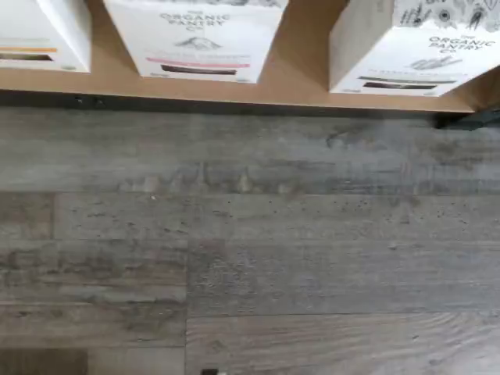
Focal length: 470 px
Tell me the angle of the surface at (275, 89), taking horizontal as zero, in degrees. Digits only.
2
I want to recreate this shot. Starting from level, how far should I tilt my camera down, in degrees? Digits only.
83
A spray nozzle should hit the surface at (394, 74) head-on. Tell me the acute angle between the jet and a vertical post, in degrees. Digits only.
87
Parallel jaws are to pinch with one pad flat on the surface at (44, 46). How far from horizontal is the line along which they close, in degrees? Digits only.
1
